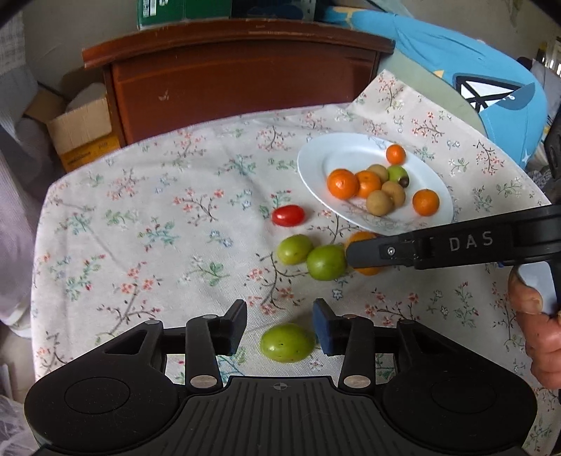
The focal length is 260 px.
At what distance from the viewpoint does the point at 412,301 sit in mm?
205

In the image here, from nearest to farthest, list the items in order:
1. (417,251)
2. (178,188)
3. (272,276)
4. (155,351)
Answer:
(155,351)
(417,251)
(272,276)
(178,188)

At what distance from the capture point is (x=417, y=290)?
0.212 m

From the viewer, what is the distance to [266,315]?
19.1 centimetres

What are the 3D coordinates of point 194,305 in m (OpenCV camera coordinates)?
(-0.067, 0.049, 0.190)

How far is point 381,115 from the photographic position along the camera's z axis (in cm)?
42.5

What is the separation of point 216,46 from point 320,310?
13.13 inches

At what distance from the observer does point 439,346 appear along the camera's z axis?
7.1cm

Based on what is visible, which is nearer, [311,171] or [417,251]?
[417,251]

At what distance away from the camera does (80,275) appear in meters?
0.190

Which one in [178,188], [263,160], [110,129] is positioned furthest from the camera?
[110,129]

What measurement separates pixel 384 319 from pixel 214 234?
166 millimetres

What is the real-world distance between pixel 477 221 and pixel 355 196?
0.655 ft

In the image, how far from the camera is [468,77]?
0.264 meters

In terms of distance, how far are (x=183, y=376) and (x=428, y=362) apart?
15.2cm

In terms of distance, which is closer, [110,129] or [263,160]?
[263,160]

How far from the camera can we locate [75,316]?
16.4 centimetres

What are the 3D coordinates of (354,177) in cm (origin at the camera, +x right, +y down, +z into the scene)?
(7.6, -6.7, 25.8)

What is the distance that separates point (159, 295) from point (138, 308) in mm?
21

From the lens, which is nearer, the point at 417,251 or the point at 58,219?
the point at 417,251

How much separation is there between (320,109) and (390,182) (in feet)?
0.757

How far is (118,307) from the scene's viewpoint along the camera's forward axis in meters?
0.178

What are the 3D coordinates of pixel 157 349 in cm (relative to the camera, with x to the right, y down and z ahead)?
(-4.3, 3.7, 7.7)
